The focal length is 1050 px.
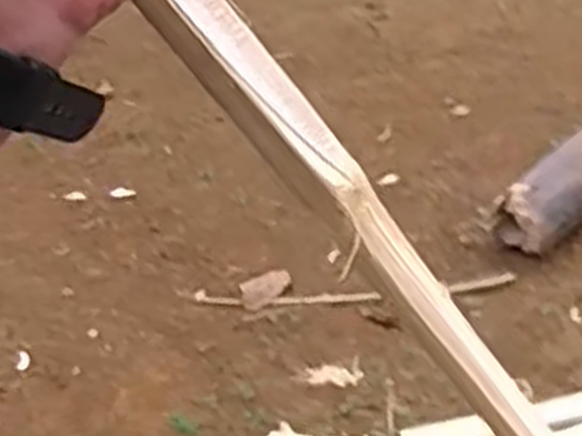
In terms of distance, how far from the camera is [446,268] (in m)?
1.558

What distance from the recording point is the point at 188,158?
1.881m

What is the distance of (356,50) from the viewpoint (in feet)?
7.384

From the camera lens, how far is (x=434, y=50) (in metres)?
2.233

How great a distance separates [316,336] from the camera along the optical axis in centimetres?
142.8

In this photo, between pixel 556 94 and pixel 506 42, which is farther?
pixel 506 42

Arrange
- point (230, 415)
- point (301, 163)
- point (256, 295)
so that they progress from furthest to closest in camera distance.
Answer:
1. point (256, 295)
2. point (230, 415)
3. point (301, 163)

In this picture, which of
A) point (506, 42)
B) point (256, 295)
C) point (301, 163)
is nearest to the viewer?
point (301, 163)

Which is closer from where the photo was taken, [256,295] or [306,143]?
[306,143]

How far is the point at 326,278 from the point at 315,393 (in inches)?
10.71

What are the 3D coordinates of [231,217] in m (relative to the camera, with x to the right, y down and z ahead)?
(-0.098, -0.001, 1.735)

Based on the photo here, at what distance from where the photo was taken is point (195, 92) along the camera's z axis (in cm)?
201.8

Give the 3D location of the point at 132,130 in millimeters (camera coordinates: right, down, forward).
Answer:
(-300, -165, 1973)

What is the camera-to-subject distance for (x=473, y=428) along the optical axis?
1272mm

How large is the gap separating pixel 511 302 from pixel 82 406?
61.0 cm

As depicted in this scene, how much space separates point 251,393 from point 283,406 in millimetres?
49

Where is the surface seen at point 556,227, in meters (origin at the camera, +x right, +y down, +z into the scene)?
(0.385, 0.013, 1.543)

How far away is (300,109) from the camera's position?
0.432 m

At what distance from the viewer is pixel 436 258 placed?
1.575 m

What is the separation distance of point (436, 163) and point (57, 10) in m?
1.503

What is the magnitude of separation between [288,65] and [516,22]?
1.798 feet

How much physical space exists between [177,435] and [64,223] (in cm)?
54.3

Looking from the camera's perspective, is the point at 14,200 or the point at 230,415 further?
the point at 14,200
